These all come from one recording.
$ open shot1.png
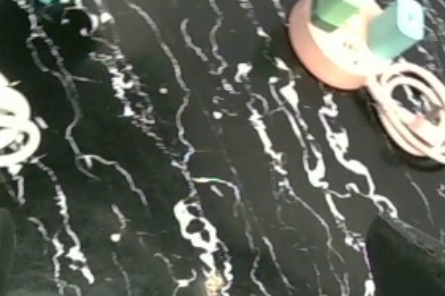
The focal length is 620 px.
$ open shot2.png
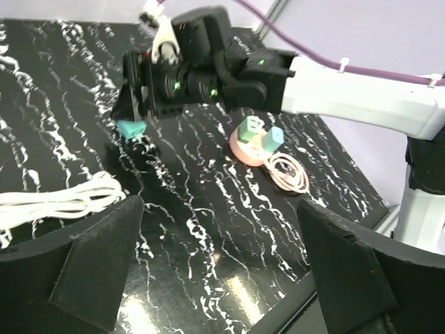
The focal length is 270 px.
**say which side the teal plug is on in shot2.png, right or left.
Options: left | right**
left

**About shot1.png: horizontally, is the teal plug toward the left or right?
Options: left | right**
right

